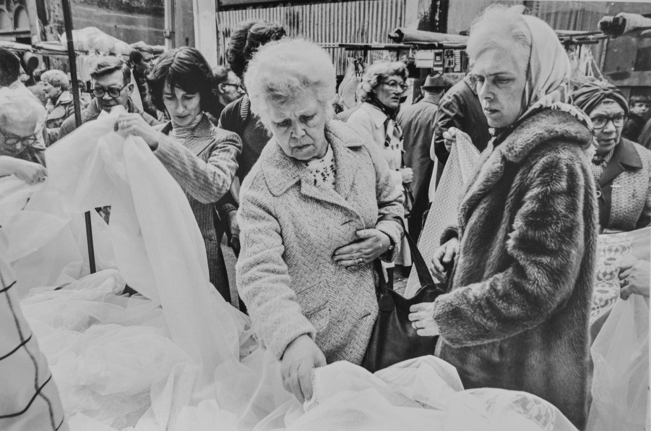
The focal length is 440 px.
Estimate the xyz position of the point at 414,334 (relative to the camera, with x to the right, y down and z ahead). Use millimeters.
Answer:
(342, 458, 1680)

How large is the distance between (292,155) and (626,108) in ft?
3.82

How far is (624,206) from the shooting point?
1.53 m

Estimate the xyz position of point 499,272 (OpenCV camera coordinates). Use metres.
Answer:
(0.62, 0.20, 1.56)

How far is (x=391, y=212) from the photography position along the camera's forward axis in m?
1.66

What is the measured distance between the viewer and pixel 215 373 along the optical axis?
178 cm

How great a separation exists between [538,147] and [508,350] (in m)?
0.74

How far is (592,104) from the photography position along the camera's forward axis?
149 cm

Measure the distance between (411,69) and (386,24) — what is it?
182 mm

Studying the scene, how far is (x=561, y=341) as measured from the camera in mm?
1570

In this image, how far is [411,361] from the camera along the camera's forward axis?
65.4 inches

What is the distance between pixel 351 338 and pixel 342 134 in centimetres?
77

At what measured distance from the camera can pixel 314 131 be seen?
156 cm

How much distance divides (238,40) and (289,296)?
3.20ft

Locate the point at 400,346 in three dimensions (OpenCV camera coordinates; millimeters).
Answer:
(288, 504, 1678)

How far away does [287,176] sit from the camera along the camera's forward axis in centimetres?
159

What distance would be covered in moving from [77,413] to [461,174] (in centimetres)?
171

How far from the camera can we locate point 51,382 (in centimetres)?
134
